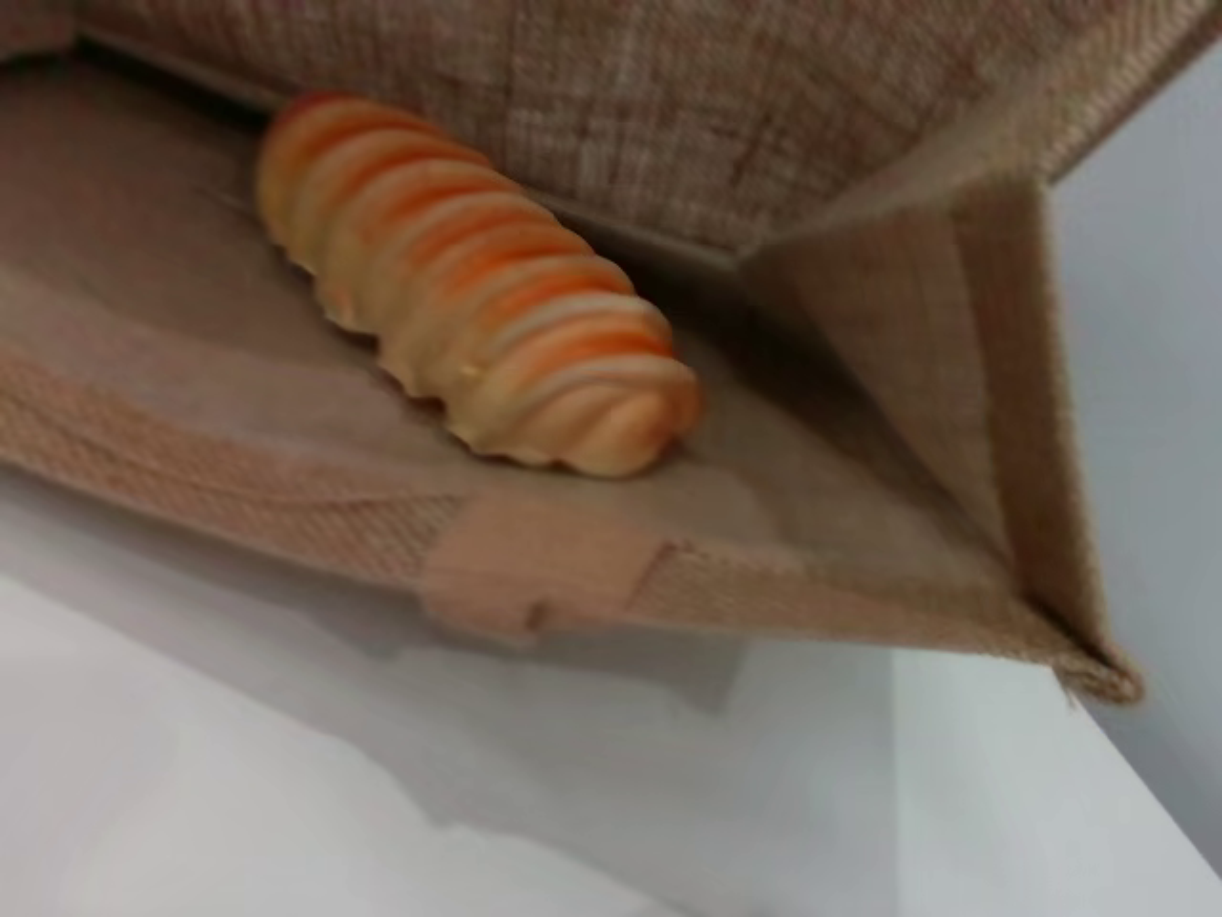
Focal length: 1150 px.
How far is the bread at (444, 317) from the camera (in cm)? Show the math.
True span ≈ 5.2 cm
Opposite edges: (391, 377), (543, 208)
Apparent span = √((543 - 391)² + (377 - 208)²) = 227 px
Depth = focal length × true span / apparent span = 1150 × 5.2 / 227 = 26.3 cm
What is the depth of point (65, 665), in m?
0.190
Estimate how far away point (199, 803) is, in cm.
18.4
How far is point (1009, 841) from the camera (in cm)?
25.9
